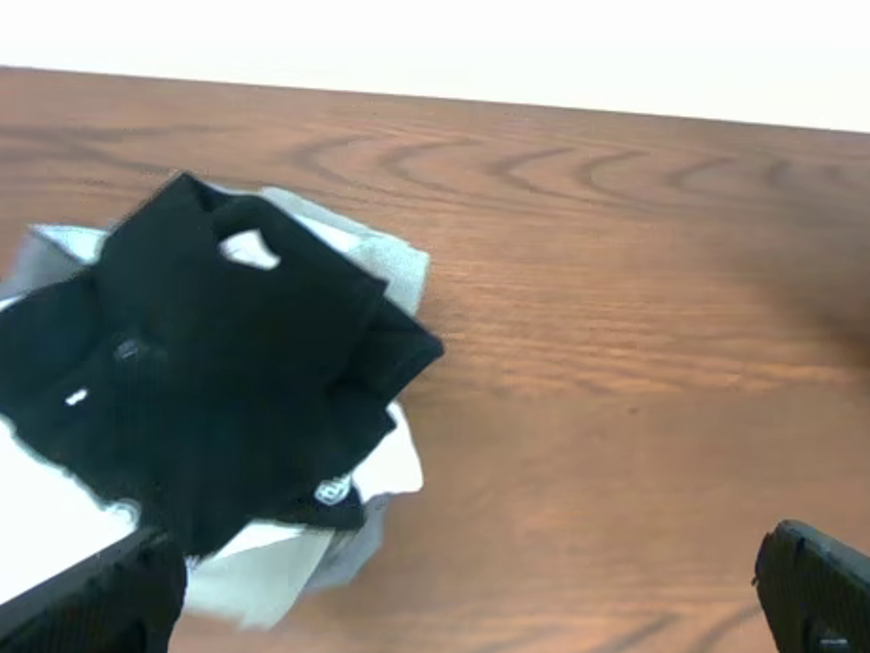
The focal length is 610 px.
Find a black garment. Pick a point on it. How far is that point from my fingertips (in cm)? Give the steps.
Where the fingertips would meet: at (467, 555), depth ≈ 9.5 cm
Black garment: at (194, 373), depth ≈ 32.0 cm
Ahead = object depth - fingertip depth = 32.0 - 9.5 = 22.5 cm
Right of the fingertips ≈ -14.6 cm
Down from the fingertips ≈ -1.6 cm
Straight-line distance = sqrt(ahead^2 + right^2 + down^2) = sqrt(22.5^2 + (-14.6)^2 + (-1.6)^2) = 26.9 cm
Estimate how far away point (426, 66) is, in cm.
63.0
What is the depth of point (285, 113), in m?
0.606
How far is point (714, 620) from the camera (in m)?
0.461
